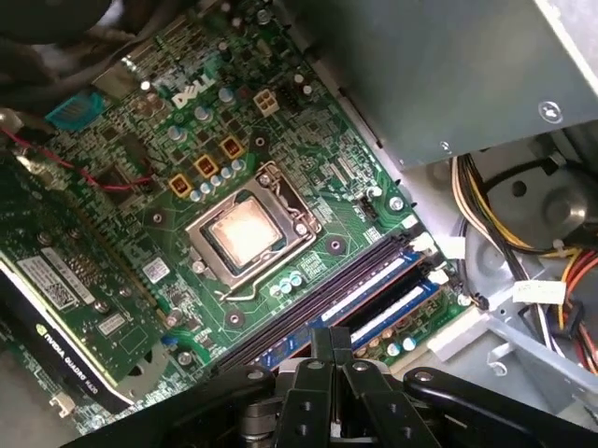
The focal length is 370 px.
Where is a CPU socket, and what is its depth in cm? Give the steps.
Location: (249, 233)
Edge pixels: (206, 273), (299, 198)
Span in pixels = sqrt((299 - 206)^2 + (273 - 198)^2) = 119 px
Actual span ≈ 7.0 cm
Distance = focal length * actual span / span in pixels = 370 * 7.0 / 119 = 21.8 cm
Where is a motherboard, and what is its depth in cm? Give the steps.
Location: (200, 223)
Edge pixels: (35, 375), (360, 136)
Span in pixels = sqrt((360 - 35)^2 + (375 - 136)^2) = 403 px
Actual span ≈ 24.2 cm
Distance = focal length * actual span / span in pixels = 370 * 24.2 / 403 = 22.2 cm
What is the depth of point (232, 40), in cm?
21.1
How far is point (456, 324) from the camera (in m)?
0.233
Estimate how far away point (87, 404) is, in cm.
22.4
